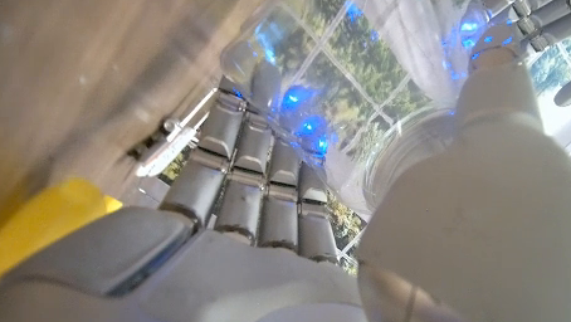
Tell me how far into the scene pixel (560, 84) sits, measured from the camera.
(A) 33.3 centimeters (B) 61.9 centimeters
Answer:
B
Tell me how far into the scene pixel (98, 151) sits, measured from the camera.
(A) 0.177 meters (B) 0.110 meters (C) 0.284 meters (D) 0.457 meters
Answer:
A
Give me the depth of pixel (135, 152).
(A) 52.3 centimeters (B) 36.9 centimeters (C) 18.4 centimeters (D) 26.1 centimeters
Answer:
D
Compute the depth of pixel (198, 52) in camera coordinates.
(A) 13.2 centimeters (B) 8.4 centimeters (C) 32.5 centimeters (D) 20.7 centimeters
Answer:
D
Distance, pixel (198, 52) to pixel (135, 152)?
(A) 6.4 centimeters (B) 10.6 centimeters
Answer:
B
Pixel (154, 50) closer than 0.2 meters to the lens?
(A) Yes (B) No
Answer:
A
